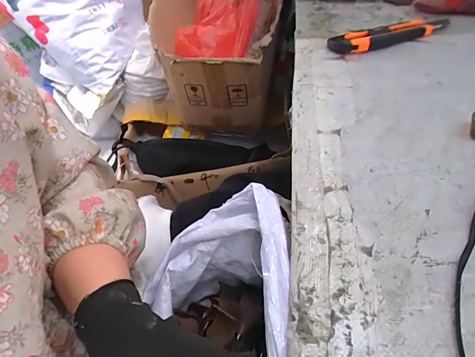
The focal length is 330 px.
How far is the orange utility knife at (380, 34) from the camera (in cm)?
44.2
